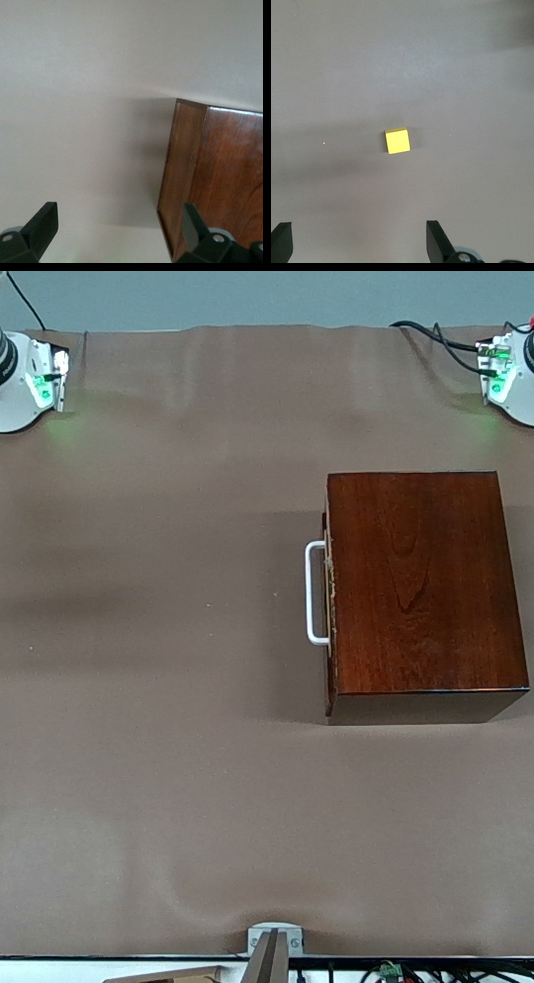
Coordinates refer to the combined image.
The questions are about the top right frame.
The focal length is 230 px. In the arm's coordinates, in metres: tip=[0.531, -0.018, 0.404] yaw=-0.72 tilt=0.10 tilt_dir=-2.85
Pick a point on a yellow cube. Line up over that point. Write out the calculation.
Yellow cube: at (396, 141)
Spot straight below the gripper: (377, 132)
Offset right in the picture ≈ 0.046 m
Offset up in the picture ≈ -0.015 m
Picture right, in the arm's axes = (cos(yaw), sin(yaw)) = (cos(-0.72), sin(-0.72)) = (0.752, -0.659)
Picture up, in the arm's axes = (-sin(yaw), cos(yaw)) = (0.659, 0.752)
Move = offset right · picture right + offset up · picture up = 0.046 · (0.752, -0.659) + (-0.015) · (0.659, 0.752) = (0.025, -0.042) m
Target = tip + move = (0.531, -0.018) + (0.025, -0.042) = (0.556, -0.060) m
Distance to move = √(0.025² + (-0.042)²) = 0.049 m
Lined up before moving (within 0.02 m)? 0.049 ≥ 0.02, so no
